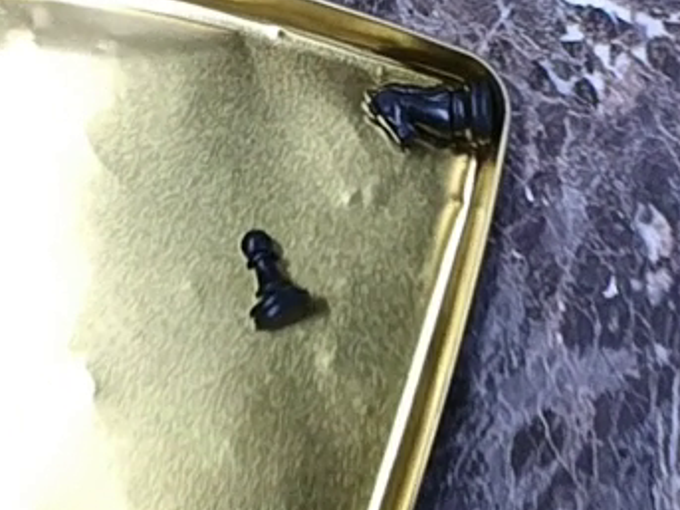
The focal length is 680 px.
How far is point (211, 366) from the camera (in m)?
0.169
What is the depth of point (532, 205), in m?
0.179
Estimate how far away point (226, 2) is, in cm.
16.8
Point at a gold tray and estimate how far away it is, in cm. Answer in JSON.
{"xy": [42, 427], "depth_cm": 16.4}
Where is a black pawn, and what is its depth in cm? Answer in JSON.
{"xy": [284, 304], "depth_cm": 16.1}
